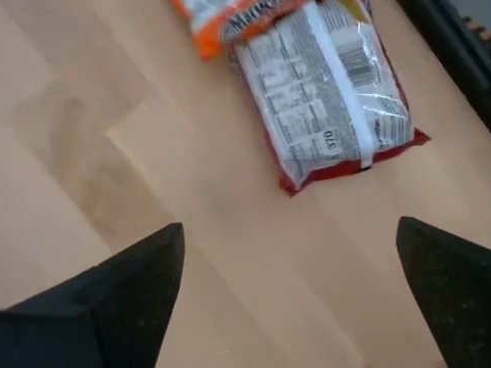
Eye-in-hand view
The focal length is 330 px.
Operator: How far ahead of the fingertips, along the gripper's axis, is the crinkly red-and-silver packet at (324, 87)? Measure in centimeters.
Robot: Approx. 13.8 centimeters
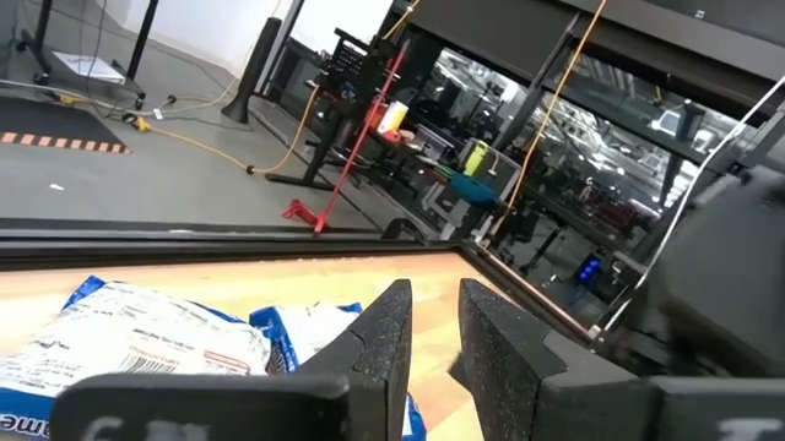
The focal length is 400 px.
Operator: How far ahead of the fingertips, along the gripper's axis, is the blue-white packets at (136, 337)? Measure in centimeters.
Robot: Approx. 9.0 centimeters
